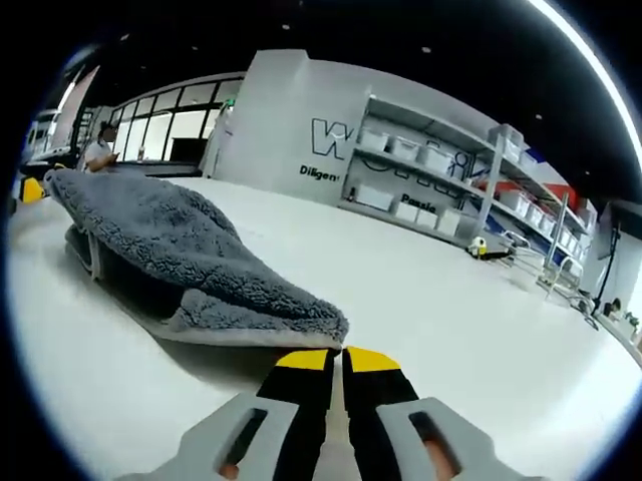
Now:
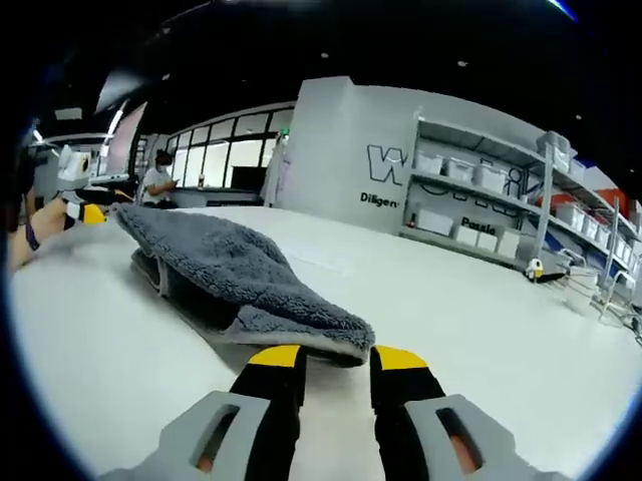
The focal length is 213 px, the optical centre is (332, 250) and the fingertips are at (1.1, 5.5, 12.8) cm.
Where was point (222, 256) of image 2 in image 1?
[161, 224]
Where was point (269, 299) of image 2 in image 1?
[219, 281]
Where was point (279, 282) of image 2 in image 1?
[230, 255]
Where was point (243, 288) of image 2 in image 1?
[186, 266]
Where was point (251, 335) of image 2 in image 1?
[201, 332]
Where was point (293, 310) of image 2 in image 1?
[250, 296]
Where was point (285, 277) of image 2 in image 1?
[236, 248]
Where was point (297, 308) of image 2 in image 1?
[255, 293]
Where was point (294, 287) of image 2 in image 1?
[247, 262]
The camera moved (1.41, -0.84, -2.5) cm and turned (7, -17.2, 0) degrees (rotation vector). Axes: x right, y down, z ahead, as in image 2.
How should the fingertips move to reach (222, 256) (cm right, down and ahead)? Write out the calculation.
In image 1: (161, 224)
Lens distortion: too large to triangulate
Estimated depth: about 17.3 cm
Right of the camera: about -10.0 cm
Down from the camera: about 0.5 cm
Offset = (right, down, depth) - fingertips = (-10.0, 0.5, 17.3) - (1.1, 5.5, 12.8) = (-11.1, -5.0, 4.5) cm
Would closing now pinch that exact spot? no
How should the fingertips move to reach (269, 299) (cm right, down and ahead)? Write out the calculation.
In image 1: (219, 281)
Lens distortion: too large to triangulate
Estimated depth: about 14.0 cm
Right of the camera: about -4.4 cm
Down from the camera: about 3.4 cm
Offset = (right, down, depth) - fingertips = (-4.4, 3.4, 14.0) - (1.1, 5.5, 12.8) = (-5.5, -2.1, 1.2) cm
Would closing now pinch that exact spot? no
